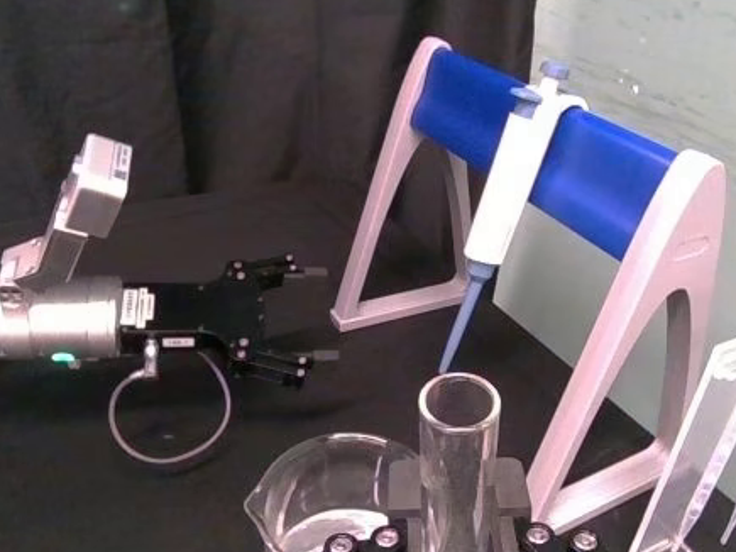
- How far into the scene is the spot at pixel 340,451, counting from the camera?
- 0.379 metres
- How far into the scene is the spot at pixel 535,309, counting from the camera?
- 1.115 metres
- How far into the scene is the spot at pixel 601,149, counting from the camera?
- 0.403 metres
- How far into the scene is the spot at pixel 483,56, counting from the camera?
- 0.924 metres
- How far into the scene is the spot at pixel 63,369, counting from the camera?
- 0.588 metres
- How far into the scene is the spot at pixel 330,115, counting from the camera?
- 0.926 metres
